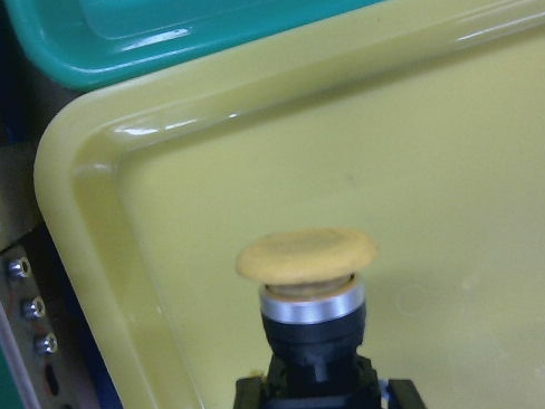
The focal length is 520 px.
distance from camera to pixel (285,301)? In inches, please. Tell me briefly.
About 5.5 inches.
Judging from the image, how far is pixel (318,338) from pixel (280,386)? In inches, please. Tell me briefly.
approx 0.8 inches
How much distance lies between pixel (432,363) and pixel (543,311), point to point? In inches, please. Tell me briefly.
I get 2.4 inches.
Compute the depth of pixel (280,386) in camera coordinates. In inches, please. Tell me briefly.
It's 5.8 inches away.
